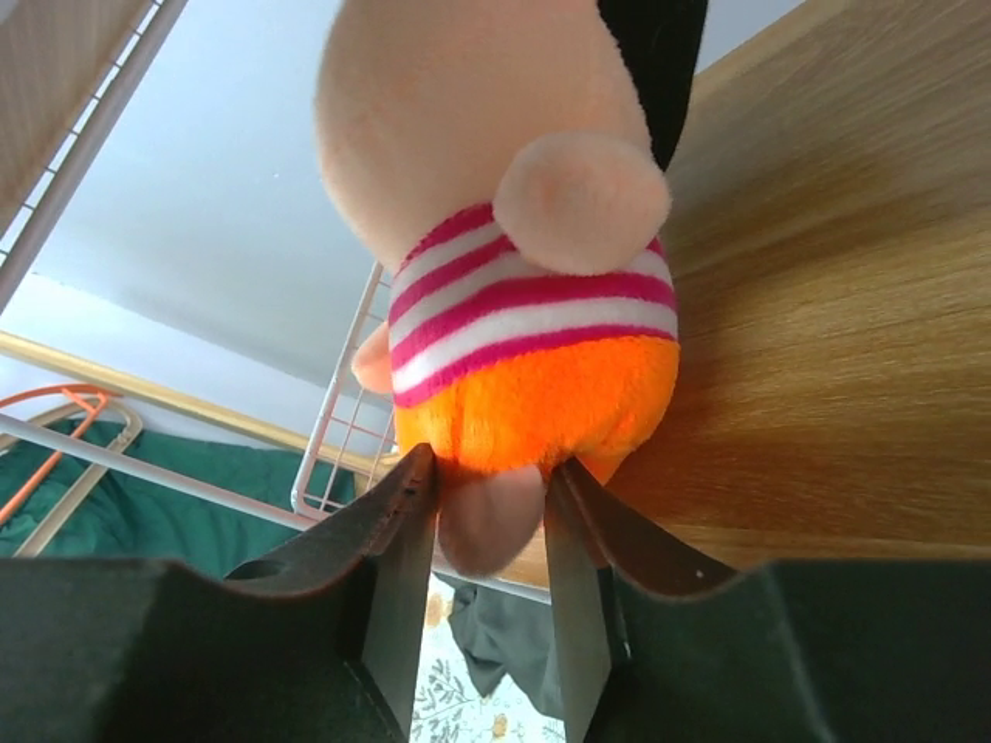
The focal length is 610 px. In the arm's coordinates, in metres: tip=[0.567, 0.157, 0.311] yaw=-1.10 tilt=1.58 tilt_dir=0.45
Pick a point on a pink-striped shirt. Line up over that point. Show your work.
Pink-striped shirt: at (473, 305)
Spot straight below the gripper: (490, 456)
Error right in the image: about 0.029 m (measured in the arm's xy plane; from this camera angle, the point appears left of the landing spot)
Error up in the image: about 0.012 m
Image right, in the arm's axes = (cos(yaw), sin(yaw)) = (cos(-1.10), sin(-1.10)) = (0.454, -0.891)
Image up, in the arm's axes = (-sin(yaw), cos(yaw)) = (0.891, 0.454)
Move = error right * image right + error up * image up = 0.029 * (0.454, -0.891) + 0.012 * (0.891, 0.454) = (0.024, -0.020) m
Target = tip + move = (0.567, 0.157) + (0.024, -0.020) = (0.591, 0.137) m
Length of the move = sqrt(0.024^2 + (-0.020)^2) = 0.031 m
Already lined up (within 0.02 m)? 0.031 >= 0.02, so no
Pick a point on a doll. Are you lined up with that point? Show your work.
Doll: at (486, 161)
Spot straight below the gripper: (490, 456)
Error right in the image: about 0.047 m
Error up in the image: about 0.033 m
Image right, in the arm's axes = (cos(yaw), sin(yaw)) = (cos(-1.10), sin(-1.10)) = (0.454, -0.891)
Image up, in the arm's axes = (-sin(yaw), cos(yaw)) = (0.891, 0.454)
Move = error right * image right + error up * image up = 0.047 * (0.454, -0.891) + 0.033 * (0.891, 0.454) = (0.051, -0.027) m
Target = tip + move = (0.567, 0.157) + (0.051, -0.027) = (0.618, 0.130) m
Length of the move = sqrt(0.051^2 + (-0.027)^2) = 0.058 m
Lined up (within 0.02 m)? 0.058 >= 0.02, so no
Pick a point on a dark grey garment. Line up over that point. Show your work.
Dark grey garment: at (504, 633)
Spot straight below the gripper: (490, 456)
Error right in the image: about -0.310 m (measured in the arm's xy plane; from this camera angle, the point appears right of the landing spot)
Error up in the image: about 0.090 m (measured in the arm's xy plane; from this camera angle, the point appears below the landing spot)
Image right, in the arm's axes = (cos(yaw), sin(yaw)) = (cos(-1.10), sin(-1.10)) = (0.454, -0.891)
Image up, in the arm's axes = (-sin(yaw), cos(yaw)) = (0.891, 0.454)
Move = error right * image right + error up * image up = -0.310 * (0.454, -0.891) + 0.090 * (0.891, 0.454) = (-0.061, 0.317) m
Target = tip + move = (0.567, 0.157) + (-0.061, 0.317) = (0.506, 0.474) m
Length of the move = sqrt((-0.061)^2 + 0.317^2) = 0.323 m
Already lined up (within 0.02 m)? 0.323 >= 0.02, so no
